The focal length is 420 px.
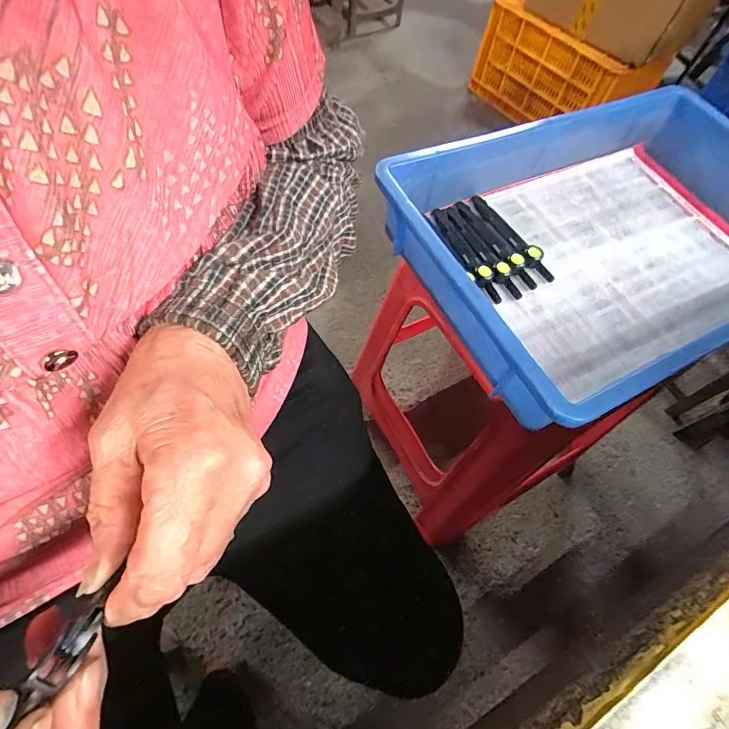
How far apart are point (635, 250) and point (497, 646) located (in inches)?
24.81

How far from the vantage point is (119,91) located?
0.15 meters

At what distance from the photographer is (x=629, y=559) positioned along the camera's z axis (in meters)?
0.77

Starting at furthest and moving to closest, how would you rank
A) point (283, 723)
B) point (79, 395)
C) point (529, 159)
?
point (283, 723), point (529, 159), point (79, 395)

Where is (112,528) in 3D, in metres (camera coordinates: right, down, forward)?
(-0.093, 0.060, 0.156)

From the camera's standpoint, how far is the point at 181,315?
7.34 inches

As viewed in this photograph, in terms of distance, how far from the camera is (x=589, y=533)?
0.80m

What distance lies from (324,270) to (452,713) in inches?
28.28

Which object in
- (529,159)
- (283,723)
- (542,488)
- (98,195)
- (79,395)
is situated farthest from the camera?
(542,488)

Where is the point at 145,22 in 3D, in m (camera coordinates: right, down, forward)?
(-0.077, -0.120, 0.149)

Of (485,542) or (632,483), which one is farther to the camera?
(632,483)

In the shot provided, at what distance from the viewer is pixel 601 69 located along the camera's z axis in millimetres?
1369

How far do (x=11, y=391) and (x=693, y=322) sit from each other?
0.52 m

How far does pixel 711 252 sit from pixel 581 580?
57.8 cm

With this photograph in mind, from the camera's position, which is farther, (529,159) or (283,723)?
(283,723)

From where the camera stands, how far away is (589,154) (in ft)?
1.87

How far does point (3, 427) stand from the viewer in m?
0.17

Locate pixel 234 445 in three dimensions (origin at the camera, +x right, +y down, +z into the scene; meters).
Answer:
(-0.047, 0.029, 0.153)

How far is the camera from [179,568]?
0.459 ft

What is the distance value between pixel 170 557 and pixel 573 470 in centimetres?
86.9

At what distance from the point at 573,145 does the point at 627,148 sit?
0.323ft

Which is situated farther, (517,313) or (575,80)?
(575,80)

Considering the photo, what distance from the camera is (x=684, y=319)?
42.1 centimetres
